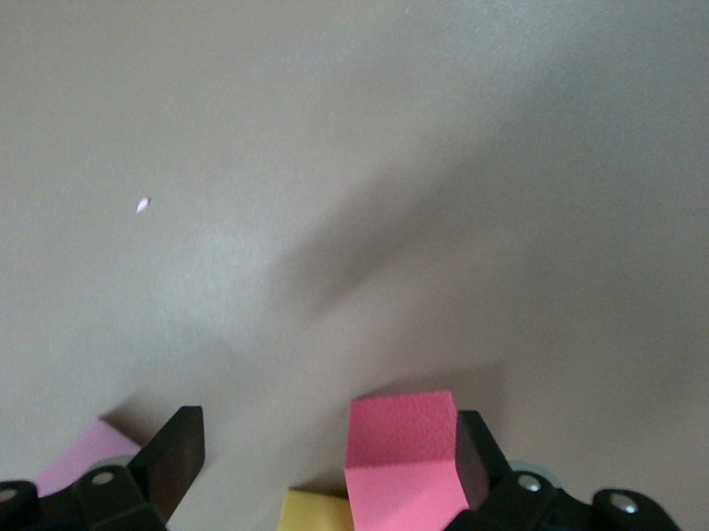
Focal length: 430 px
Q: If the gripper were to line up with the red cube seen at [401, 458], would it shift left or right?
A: right
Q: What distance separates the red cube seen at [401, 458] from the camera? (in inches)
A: 8.0 inches
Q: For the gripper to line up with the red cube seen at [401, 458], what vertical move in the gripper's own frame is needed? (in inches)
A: 1.2 inches down
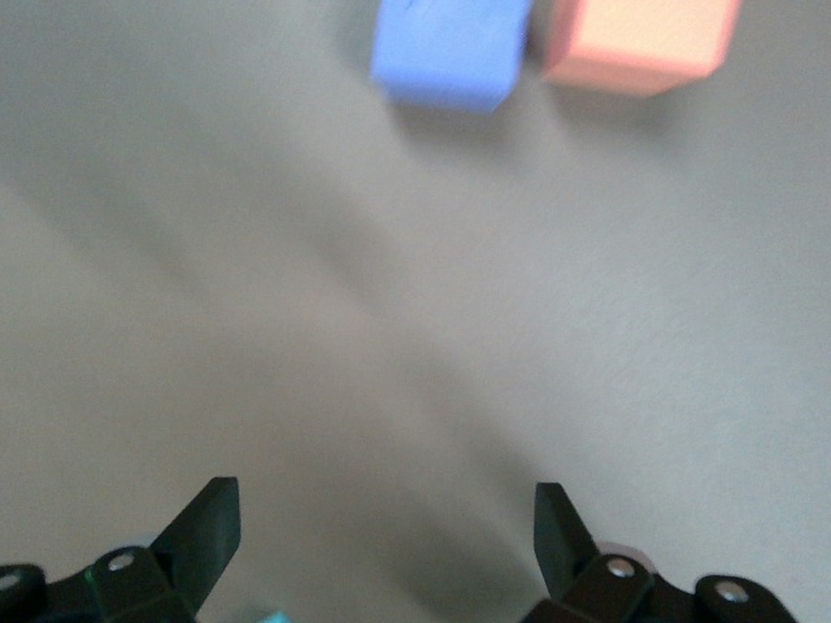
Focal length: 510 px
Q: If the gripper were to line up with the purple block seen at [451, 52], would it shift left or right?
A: right
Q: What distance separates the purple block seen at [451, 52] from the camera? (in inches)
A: 8.1 inches
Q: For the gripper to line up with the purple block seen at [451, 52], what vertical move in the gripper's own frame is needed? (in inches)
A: 6.6 inches up
